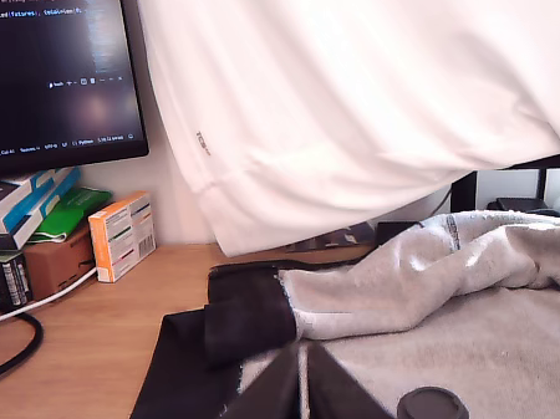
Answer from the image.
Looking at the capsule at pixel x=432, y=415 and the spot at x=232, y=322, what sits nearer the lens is the capsule at pixel x=432, y=415.
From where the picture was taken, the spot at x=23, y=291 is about 537mm away.
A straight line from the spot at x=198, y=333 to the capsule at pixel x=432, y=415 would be 218mm long.
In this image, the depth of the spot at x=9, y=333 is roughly 491mm.
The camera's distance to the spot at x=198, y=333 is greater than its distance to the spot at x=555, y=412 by 114mm.
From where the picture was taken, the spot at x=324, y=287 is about 484mm away.
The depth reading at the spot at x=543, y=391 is 355mm.
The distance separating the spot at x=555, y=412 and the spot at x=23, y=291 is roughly 459mm.
